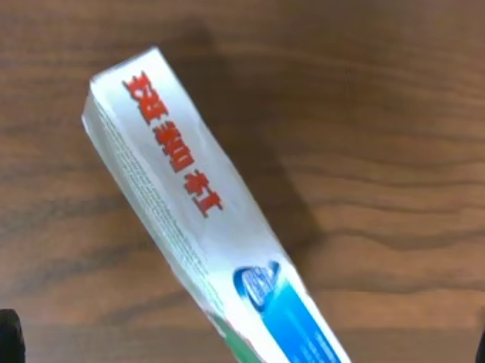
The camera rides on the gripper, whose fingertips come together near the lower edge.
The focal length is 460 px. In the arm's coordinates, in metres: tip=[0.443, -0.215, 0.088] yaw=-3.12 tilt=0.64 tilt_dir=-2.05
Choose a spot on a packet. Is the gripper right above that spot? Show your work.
Packet: pixel (172, 170)
Spot straight below the gripper: (170, 296)
Offset right in the picture ≈ -0.009 m
Offset up in the picture ≈ 0.043 m
Picture right, in the arm's axes = (cos(yaw), sin(yaw)) = (cos(-3.12), sin(-3.12)) = (-1.000, -0.022)
Picture up, in the arm's axes = (-sin(yaw), cos(yaw)) = (0.022, -1.000)
Move = offset right × picture right + offset up × picture up = -0.009 × (-1.000, -0.022) + 0.043 × (0.022, -1.000) = (0.010, -0.043) m
Target = tip + move = (0.443, -0.215) + (0.010, -0.043) = (0.453, -0.258) m
Distance to move = √(0.010² + (-0.043)²) = 0.044 m
Lined up (within 0.02 m)? 0.044 ≥ 0.02, so no
